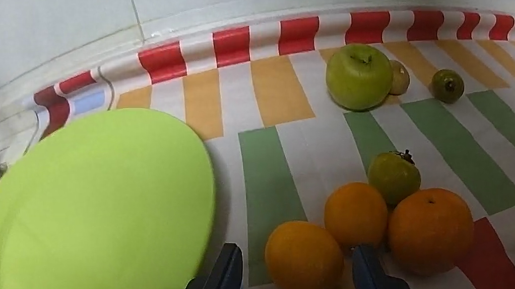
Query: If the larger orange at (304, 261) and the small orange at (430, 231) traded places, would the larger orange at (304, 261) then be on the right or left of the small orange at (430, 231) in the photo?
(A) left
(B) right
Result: B
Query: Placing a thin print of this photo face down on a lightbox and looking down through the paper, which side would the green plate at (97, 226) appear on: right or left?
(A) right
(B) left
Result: A
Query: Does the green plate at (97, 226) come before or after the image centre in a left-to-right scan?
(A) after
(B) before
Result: B
